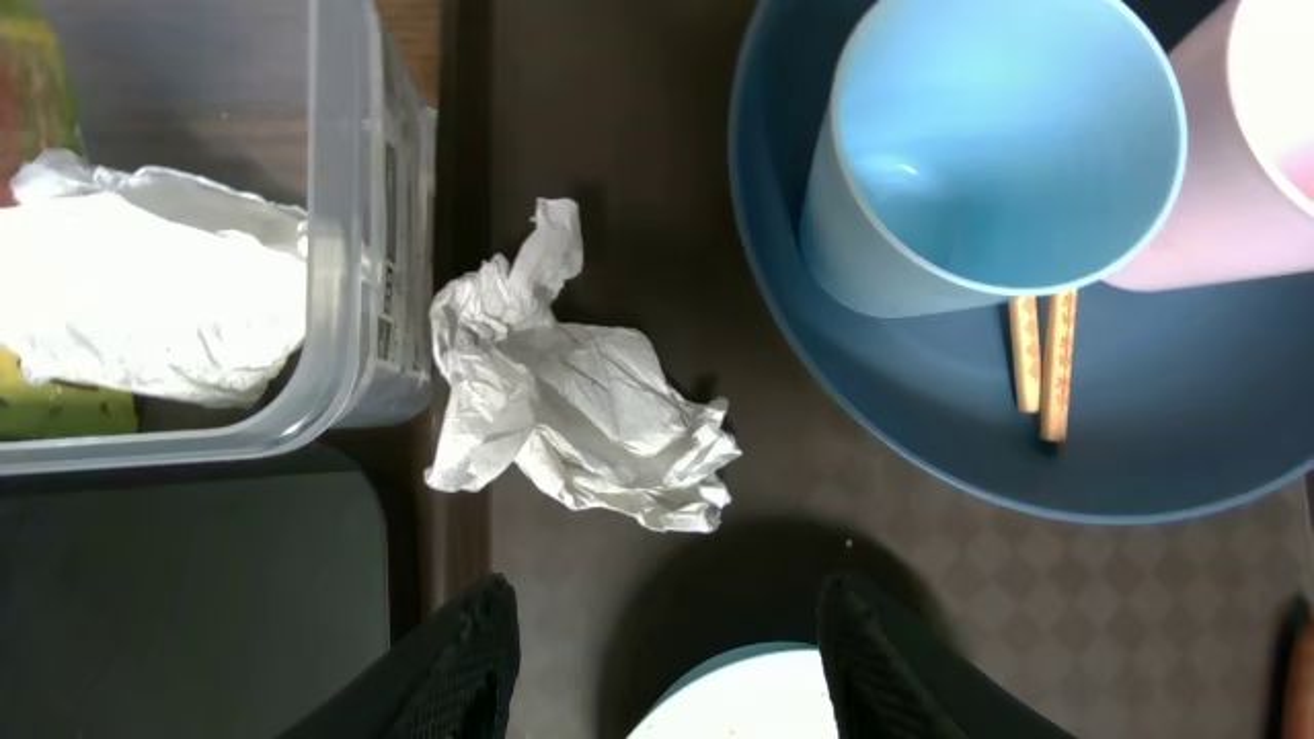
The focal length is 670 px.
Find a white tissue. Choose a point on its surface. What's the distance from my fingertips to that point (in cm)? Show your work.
Where the fingertips would meet: at (655, 606), depth ≈ 9.5 cm
White tissue: at (152, 304), depth ≈ 18.5 cm
Ahead = object depth − fingertip depth = 18.5 − 9.5 = 9.0 cm
Right of the fingertips ≈ -14.2 cm
Down from the fingertips ≈ -5.2 cm
Total distance = √(ahead² + right² + down²) = √(9.0² + (-14.2)² + (-5.2)²) = 17.6 cm
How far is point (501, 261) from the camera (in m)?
0.183
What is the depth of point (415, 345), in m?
0.188
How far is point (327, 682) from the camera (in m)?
0.207
